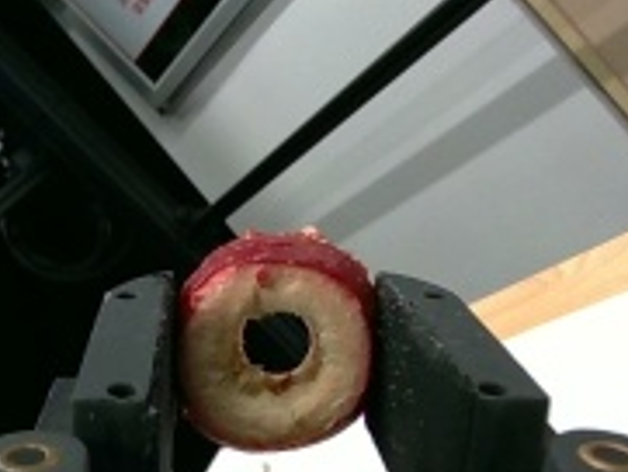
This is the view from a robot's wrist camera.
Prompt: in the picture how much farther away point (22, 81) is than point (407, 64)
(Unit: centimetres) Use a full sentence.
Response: The front-to-back separation from point (407, 64) back to point (22, 81) is 24 centimetres.

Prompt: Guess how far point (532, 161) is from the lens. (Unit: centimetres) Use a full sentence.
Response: From the lens, point (532, 161) is about 159 centimetres away.

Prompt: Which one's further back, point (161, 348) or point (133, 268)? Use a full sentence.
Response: Between point (161, 348) and point (133, 268), the object deeper in the scene is point (133, 268).

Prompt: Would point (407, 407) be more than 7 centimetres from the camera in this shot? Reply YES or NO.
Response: YES

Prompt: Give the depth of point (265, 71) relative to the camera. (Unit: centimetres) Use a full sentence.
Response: Point (265, 71) is at a depth of 164 centimetres.

